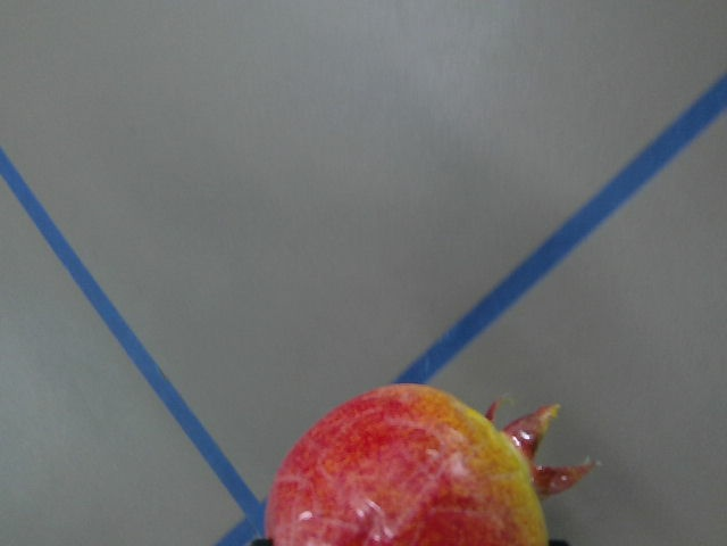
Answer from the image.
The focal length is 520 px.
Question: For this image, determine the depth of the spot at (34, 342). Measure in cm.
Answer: 29 centimetres

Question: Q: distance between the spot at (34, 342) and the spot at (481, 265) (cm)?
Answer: 25 centimetres

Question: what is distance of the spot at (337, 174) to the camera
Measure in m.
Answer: 0.24 metres

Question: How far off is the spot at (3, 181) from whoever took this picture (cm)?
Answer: 30 centimetres

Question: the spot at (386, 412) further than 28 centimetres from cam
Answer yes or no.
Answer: no

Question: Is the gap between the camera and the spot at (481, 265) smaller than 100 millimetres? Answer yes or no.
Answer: no

